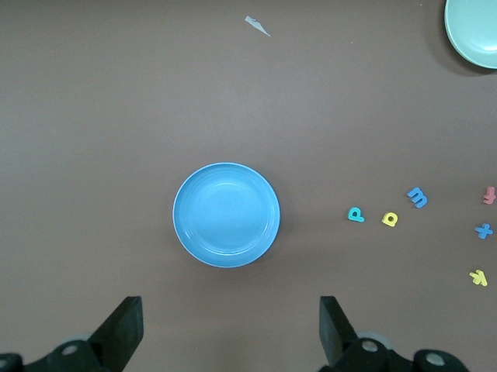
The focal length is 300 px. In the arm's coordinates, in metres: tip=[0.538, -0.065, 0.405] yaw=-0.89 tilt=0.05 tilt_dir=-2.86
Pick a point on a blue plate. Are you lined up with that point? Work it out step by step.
Blue plate: pixel (227, 207)
Where the gripper would land: (250, 192)
Offset right in the image ≈ -0.044 m
Offset up in the image ≈ -0.027 m
Image right, in the arm's axes = (cos(yaw), sin(yaw)) = (cos(-0.89), sin(-0.89)) = (0.629, -0.777)
Image up, in the arm's axes = (-sin(yaw), cos(yaw)) = (0.777, 0.629)
Move = offset right · image right + offset up · image up = -0.044 · (0.629, -0.777) + (-0.027) · (0.777, 0.629) = (-0.049, 0.017) m
New position = tip + move = (0.538, -0.065) + (-0.049, 0.017) = (0.489, -0.048) m
Length of the move = √((-0.049)² + 0.017²) = 0.052 m
Lined up (within 0.02 m)? 0.052 ≥ 0.02, so no
